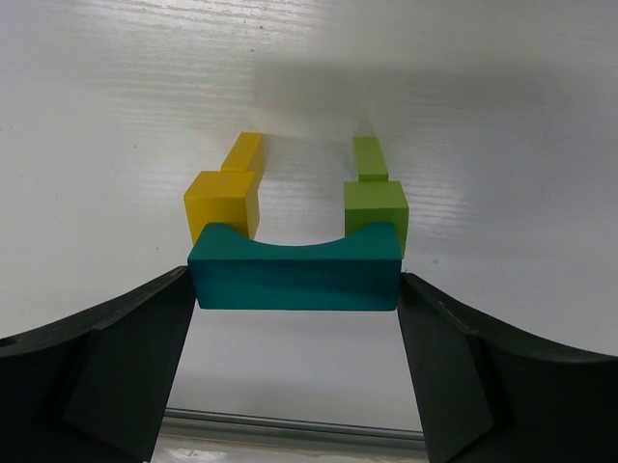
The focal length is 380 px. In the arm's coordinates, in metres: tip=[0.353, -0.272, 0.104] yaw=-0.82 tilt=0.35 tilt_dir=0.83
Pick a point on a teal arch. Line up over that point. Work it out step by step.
Teal arch: pixel (351, 272)
Where the gripper would land: (293, 277)
Gap right in the image ≈ 0.022 m
Gap up in the image ≈ 0.011 m
Image right, in the arm's axes = (cos(yaw), sin(yaw)) = (cos(-0.82), sin(-0.82)) = (0.682, -0.731)
Image up, in the arm's axes = (-sin(yaw), cos(yaw)) = (0.731, 0.682)
Move = gap right × image right + gap up × image up = 0.022 × (0.682, -0.731) + 0.011 × (0.731, 0.682) = (0.023, -0.009) m
New position = tip + move = (0.353, -0.272) + (0.023, -0.009) = (0.376, -0.281) m
Length of the move = √(0.023² + (-0.009)²) = 0.025 m
Lined up already (within 0.02 m)? 0.025 ≥ 0.02, so no
